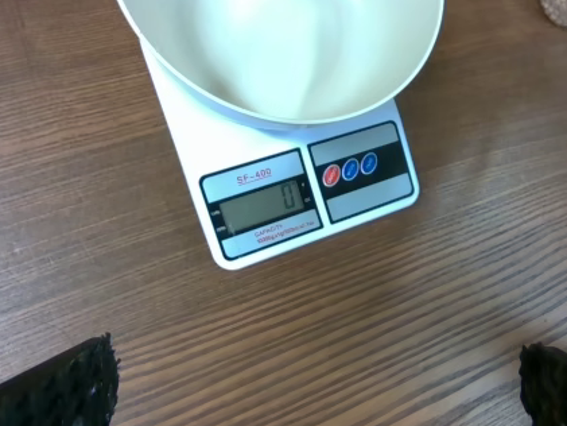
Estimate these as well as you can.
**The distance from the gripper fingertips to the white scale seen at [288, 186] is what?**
199 millimeters.

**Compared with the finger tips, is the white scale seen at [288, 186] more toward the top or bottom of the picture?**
Top.

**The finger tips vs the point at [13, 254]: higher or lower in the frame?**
Lower.

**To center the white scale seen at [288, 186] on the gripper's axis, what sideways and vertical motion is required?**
Left by 27 millimeters and down by 40 millimeters.

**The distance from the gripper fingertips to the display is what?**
194 millimeters.

